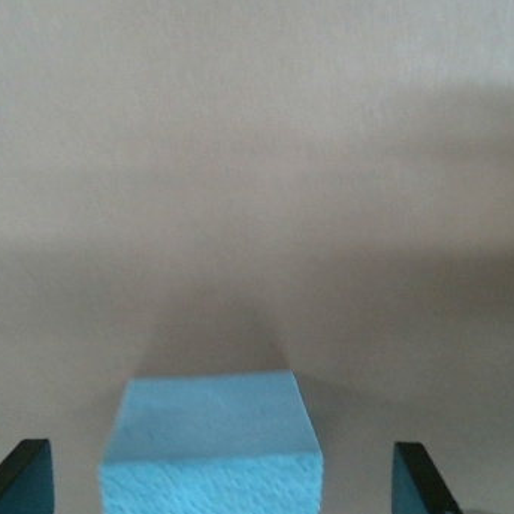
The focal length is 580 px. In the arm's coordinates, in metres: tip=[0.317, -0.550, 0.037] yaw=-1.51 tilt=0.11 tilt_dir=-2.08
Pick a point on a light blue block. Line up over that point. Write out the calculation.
Light blue block: at (209, 490)
Going straight down, the gripper lands at: (222, 474)
Error right in the picture ~ -0.004 m
Error up in the picture ~ 0.005 m (measured in the arm's xy plane; from this camera angle, the point appears below the landing spot)
Picture right, in the arm's axes = (cos(yaw), sin(yaw)) = (cos(-1.51), sin(-1.51)) = (0.061, -0.998)
Picture up, in the arm's axes = (-sin(yaw), cos(yaw)) = (0.998, 0.061)
Move = error right * picture right + error up * picture up = -0.004 * (0.061, -0.998) + 0.005 * (0.998, 0.061) = (0.005, 0.004) m
Goal = tip + move = (0.317, -0.550) + (0.005, 0.004) = (0.322, -0.546) m
Length of the move = sqrt(0.005**2 + 0.004**2) = 0.006 m
Already lined up (within 0.02 m)? 0.006 < 0.02, so yes
